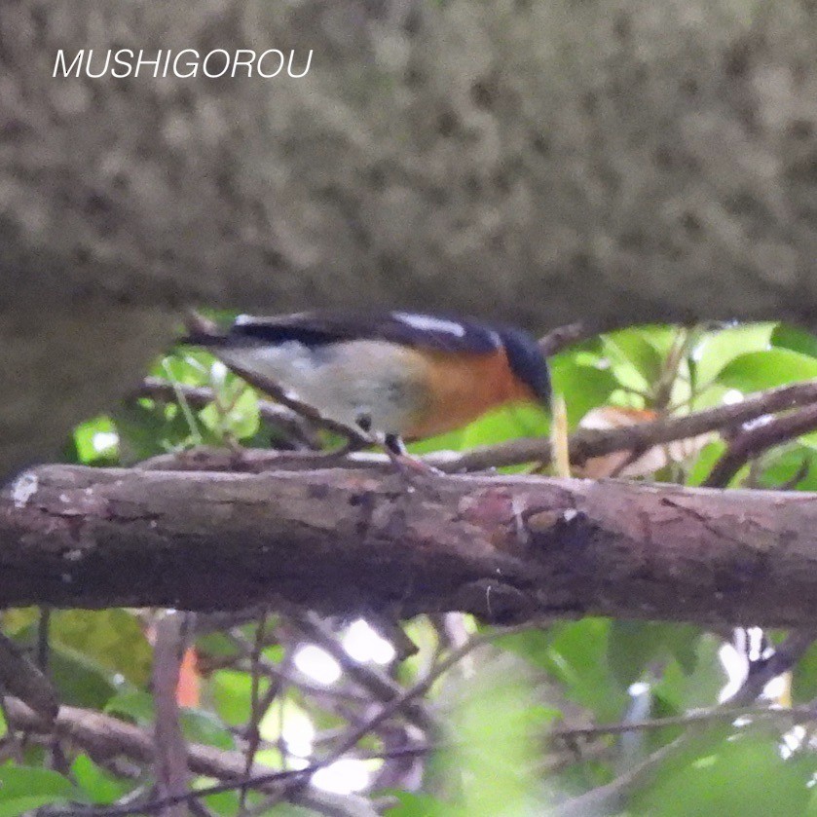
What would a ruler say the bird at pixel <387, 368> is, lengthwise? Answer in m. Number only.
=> 0.120
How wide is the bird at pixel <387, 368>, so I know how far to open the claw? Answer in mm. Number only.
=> 44
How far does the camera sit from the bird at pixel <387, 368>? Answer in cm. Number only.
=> 57.5
